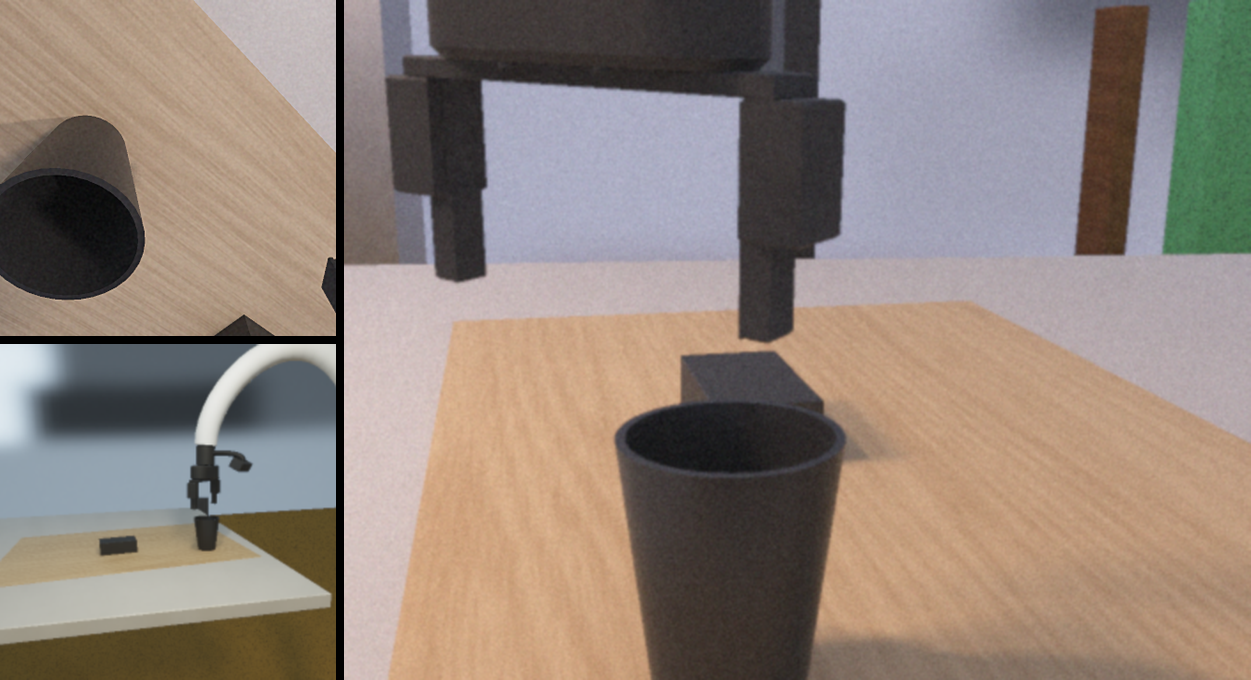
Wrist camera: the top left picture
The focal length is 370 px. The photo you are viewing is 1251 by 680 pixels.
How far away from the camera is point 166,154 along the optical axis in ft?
0.780

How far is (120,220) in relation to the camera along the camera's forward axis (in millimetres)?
196

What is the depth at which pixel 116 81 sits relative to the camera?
214 mm

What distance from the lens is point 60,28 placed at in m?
0.199

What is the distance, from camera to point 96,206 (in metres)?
0.221

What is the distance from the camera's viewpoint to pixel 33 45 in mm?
202

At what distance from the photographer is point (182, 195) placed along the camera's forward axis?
0.830 ft

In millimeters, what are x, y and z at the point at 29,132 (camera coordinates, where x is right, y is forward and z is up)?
(-84, 224, 22)

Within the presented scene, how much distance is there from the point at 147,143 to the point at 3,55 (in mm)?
95

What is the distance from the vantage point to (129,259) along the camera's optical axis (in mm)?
169

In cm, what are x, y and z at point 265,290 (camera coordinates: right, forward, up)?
(7.7, 30.0, -9.7)

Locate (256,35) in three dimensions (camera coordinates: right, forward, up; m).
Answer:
(0.049, 0.209, 0.073)

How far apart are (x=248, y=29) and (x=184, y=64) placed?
0.040 meters

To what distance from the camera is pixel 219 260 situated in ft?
0.924
